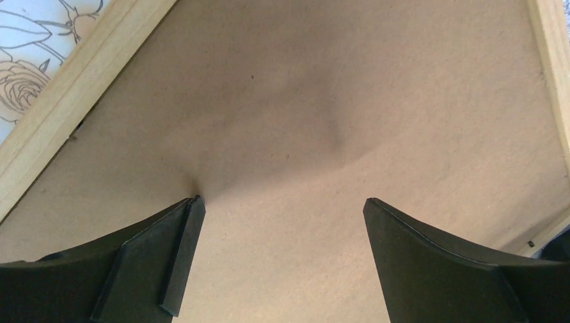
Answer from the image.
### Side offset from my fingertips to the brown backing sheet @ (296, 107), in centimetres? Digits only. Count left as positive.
-0.7

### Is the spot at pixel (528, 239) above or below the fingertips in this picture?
below

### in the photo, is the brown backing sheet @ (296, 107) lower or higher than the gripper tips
higher

